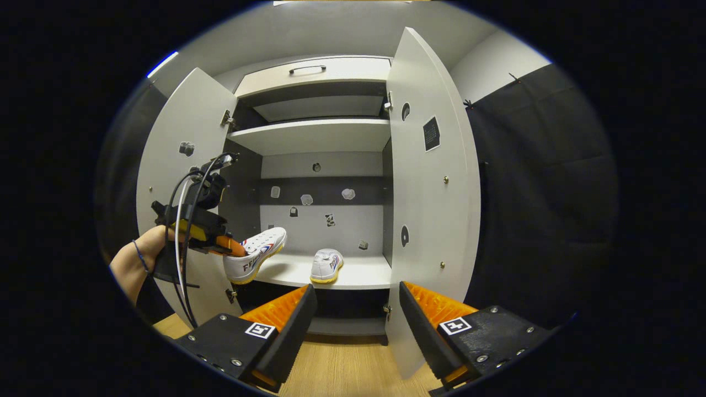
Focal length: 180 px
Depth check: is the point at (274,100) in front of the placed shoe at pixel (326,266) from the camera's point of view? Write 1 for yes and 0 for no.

0

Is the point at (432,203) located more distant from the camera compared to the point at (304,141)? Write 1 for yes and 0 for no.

0

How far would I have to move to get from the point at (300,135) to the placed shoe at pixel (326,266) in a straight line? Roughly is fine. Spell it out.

seventeen inches

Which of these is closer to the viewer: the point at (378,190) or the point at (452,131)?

the point at (452,131)

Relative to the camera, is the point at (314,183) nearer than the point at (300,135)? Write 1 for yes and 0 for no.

0

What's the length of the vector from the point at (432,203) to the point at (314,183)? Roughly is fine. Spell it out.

twenty-one inches

